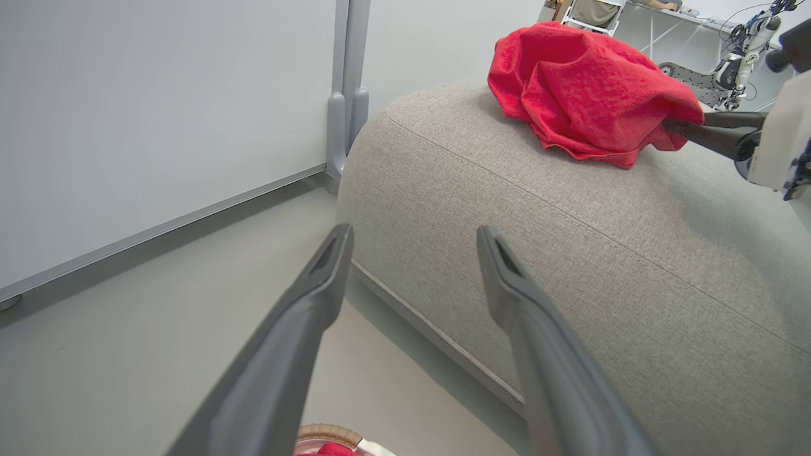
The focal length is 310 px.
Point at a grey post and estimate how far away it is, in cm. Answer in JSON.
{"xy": [345, 95], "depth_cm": 65.0}
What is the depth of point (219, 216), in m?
0.61
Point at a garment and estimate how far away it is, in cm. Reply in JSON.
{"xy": [589, 89], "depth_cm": 28.0}
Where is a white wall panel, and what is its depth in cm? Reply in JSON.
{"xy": [159, 127], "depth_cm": 40.4}
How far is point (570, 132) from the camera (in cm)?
30.4
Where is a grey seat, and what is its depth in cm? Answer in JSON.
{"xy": [570, 253], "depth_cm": 27.0}
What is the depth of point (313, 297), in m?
0.08
